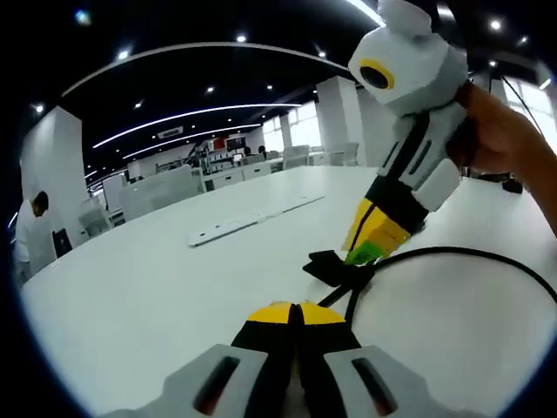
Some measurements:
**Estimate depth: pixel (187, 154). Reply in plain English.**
The depth of pixel (187, 154) is 627 cm.

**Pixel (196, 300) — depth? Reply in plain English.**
Looking through the camera, pixel (196, 300) is about 16 cm away.

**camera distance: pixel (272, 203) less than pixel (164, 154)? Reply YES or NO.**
YES

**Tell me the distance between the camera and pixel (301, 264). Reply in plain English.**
Along the camera's viewing axis, pixel (301, 264) is 19 cm out.

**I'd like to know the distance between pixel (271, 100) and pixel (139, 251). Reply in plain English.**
distance from pixel (271, 100) to pixel (139, 251) is roughly 642 cm

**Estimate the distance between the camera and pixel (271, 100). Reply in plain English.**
The distance from the camera to pixel (271, 100) is 535 cm.

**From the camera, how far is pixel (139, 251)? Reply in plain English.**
The picture puts pixel (139, 251) at a depth of 29 cm.

